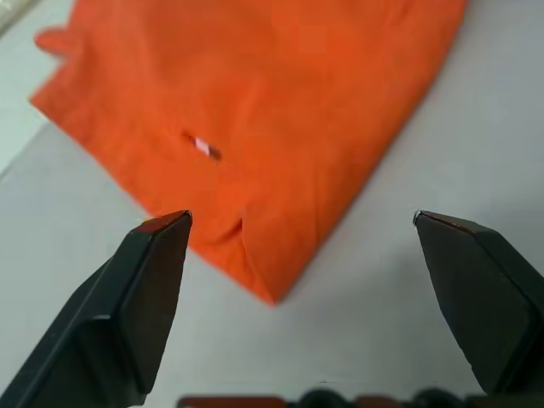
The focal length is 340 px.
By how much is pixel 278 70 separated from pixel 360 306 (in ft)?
0.43

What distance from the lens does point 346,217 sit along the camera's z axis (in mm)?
147

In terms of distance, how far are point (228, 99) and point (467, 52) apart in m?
0.12

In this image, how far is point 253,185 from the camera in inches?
6.02

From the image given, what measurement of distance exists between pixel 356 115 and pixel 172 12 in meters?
0.14

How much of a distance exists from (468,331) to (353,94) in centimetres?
11.6

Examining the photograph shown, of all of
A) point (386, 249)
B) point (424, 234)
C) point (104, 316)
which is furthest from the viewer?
point (386, 249)

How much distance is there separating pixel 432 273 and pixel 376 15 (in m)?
0.15

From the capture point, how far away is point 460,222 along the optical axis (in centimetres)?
8.5

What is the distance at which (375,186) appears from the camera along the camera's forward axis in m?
0.15

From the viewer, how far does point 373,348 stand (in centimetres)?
11.8

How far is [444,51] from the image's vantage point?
161 millimetres

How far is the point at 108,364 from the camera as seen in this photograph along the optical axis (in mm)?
61

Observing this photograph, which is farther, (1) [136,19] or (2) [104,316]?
(1) [136,19]

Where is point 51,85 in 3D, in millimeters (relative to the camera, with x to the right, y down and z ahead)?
(-155, -84, 234)

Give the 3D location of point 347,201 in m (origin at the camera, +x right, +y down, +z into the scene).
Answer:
(0.031, -0.001, 0.141)

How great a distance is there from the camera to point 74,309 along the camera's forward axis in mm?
60

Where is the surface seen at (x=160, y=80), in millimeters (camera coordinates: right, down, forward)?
(-66, -73, 196)

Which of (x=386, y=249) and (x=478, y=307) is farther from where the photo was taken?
(x=386, y=249)

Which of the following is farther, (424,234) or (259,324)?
(259,324)

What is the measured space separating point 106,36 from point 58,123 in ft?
0.22

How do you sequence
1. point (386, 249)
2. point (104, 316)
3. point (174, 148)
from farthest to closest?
point (174, 148) > point (386, 249) > point (104, 316)

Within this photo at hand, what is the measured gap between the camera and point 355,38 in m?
0.18
